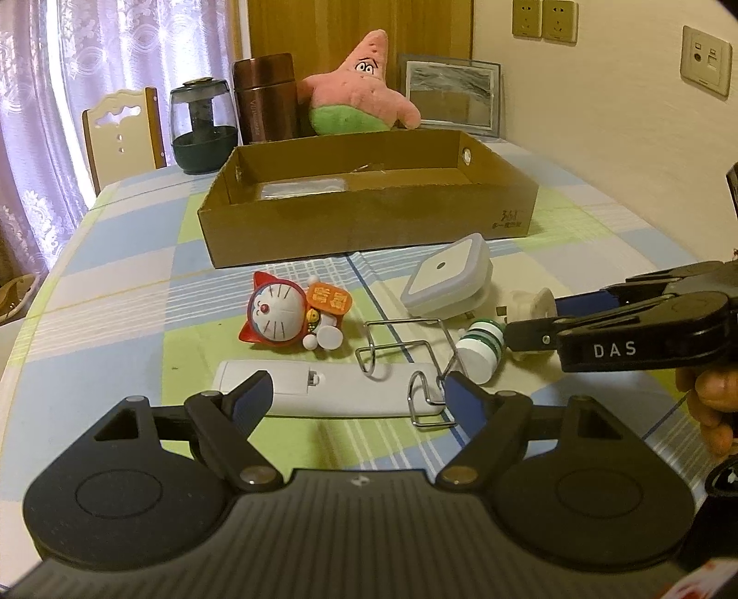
**Which side of the plug, left or right in the camera view, faces away from the brown flask?
a: left b: right**
b

**If the plug tows the white remote behind it, which way is the pair heading in the image, right or left?
a: left b: right**
b

**If a robot asked for the leftmost of the white remote and the white square adapter picked the white remote, did it make a mistake?
a: yes b: no**
b

**Suppose the robot spins its wrist half a turn around the camera's viewing axis. Would the brown flask then appear right or left of the white square adapter?
a: left b: right**
b

**Suppose the picture is drawn on a screen starting at its top row. Which shows up first, the brown flask or the white remote?
a: the white remote b: the brown flask**
b

